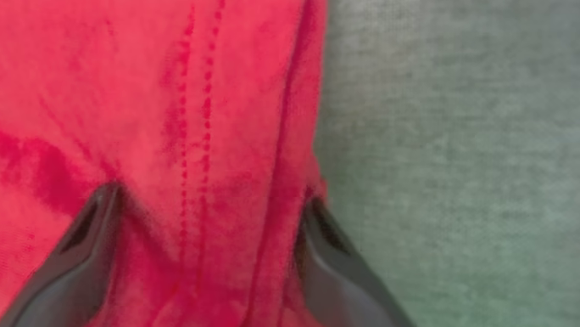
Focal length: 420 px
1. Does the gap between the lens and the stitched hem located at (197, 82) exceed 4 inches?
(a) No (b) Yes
a
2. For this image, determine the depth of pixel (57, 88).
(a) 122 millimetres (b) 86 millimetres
b
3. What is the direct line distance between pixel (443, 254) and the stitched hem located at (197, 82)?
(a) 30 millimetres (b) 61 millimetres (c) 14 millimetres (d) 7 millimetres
b
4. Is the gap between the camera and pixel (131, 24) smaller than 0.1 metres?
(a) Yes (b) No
a
